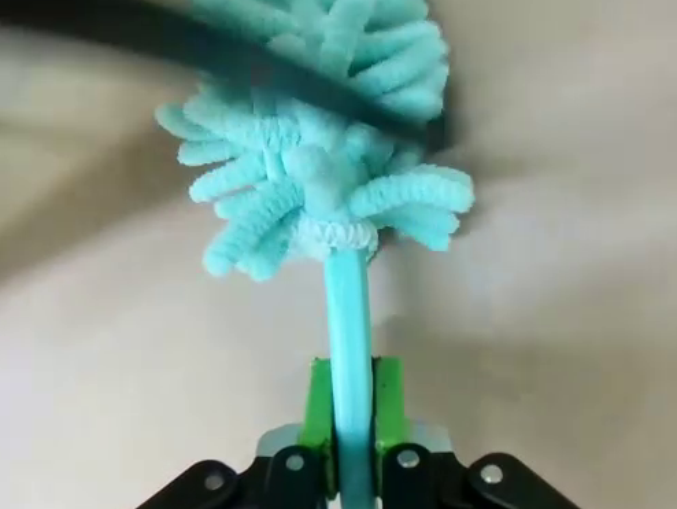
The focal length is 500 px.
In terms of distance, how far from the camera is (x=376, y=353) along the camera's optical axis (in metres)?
0.178

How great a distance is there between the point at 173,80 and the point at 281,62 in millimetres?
119

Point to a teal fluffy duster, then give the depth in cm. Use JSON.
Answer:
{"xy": [313, 139], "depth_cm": 11.1}

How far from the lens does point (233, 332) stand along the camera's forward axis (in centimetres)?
20.3

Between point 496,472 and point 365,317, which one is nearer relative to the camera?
point 496,472

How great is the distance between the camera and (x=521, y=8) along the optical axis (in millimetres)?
142

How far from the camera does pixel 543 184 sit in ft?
0.486

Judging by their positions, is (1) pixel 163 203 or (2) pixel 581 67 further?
(1) pixel 163 203

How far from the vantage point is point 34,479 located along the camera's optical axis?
0.301 metres

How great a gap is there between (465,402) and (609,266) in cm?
6.9

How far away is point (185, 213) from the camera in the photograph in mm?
205

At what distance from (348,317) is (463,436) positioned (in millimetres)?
85

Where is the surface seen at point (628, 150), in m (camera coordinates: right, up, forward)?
(0.092, 0.034, 0.136)

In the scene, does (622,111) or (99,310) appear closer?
(622,111)

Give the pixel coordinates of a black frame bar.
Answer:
(148, 26)

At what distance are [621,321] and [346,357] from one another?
0.095 m

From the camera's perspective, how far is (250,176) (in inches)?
4.77

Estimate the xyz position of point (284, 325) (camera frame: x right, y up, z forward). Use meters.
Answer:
(-0.021, -0.028, 0.192)

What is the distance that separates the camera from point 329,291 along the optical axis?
117mm
